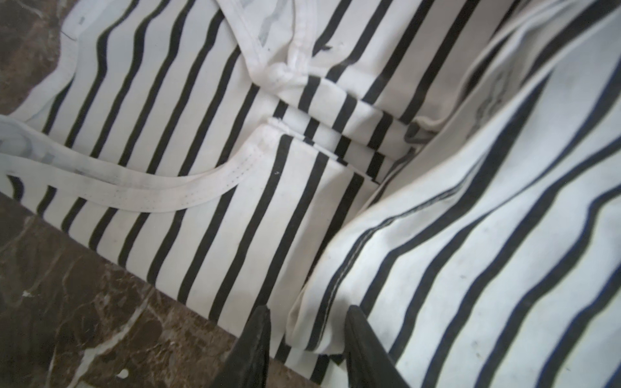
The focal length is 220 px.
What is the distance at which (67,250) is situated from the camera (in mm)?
123

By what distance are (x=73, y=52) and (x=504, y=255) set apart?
0.245 metres

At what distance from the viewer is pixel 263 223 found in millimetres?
108

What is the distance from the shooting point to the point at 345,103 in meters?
0.101

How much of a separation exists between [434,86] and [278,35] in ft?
0.263

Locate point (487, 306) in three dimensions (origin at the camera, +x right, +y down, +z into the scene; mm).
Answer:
(74, 43, 89)

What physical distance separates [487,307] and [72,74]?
0.798ft

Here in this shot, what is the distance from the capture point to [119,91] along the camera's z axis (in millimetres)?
125

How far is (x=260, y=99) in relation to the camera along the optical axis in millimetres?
113

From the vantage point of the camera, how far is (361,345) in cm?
7.1

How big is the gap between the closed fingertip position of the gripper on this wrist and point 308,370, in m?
0.030

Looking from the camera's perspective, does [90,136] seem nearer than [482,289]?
No

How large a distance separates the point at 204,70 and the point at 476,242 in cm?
15.2

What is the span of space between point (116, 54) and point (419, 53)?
0.167 metres

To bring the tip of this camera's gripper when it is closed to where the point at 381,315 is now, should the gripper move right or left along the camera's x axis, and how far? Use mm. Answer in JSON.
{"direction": "right", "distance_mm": 32}

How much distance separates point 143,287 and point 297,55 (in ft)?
0.455

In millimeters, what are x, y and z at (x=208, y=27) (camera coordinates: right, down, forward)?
(-55, -86, 120)

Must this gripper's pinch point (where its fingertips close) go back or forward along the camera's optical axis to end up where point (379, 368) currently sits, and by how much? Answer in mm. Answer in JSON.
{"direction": "back", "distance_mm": 33}

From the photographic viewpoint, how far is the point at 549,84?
0.189 feet

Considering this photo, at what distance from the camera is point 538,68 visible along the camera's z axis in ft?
0.183

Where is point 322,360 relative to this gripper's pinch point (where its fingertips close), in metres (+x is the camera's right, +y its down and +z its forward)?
(0.007, 0.023, 0.007)

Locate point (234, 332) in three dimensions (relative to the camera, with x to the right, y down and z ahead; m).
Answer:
(-0.036, 0.065, 0.108)

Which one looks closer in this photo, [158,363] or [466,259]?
[466,259]

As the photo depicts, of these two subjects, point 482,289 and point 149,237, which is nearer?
point 482,289

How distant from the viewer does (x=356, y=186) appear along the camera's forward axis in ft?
0.337
